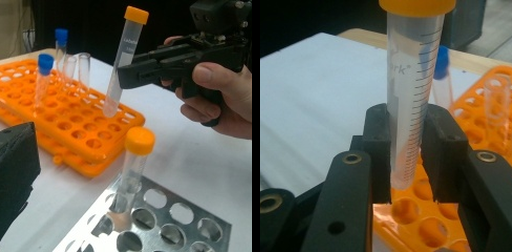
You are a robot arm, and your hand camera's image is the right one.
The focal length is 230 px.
**Question:** I'm trying to tell which is farther from the camera, point <313, 193> or point <447, 19>.
**Answer:** Point <447, 19>.

**Question:** Compare the orange-capped tube at pixel <413, 79> with point <335, 117>: which one is closer to the camera?
**Answer:** The orange-capped tube at pixel <413, 79>.

**Question:** How far are point <313, 193> and the orange-capped tube at pixel <413, 79> from each other? Round it.
**Answer:** About 2 inches.

**Question:** How much distance separates the camera from point <456, 127>? Round it.
**Answer:** About 3 inches.

**Question:** I'd like to know which is nearer the camera: point <416, 66> or point <500, 26>.
**Answer:** Point <416, 66>.

**Question:** How far is point <271, 25> from where the picture was taken? Round it.
**Answer:** About 27 inches.

**Question:** Find the distance between point <500, 26> and point <416, 66>. Round it.
**Answer:** About 100 inches.

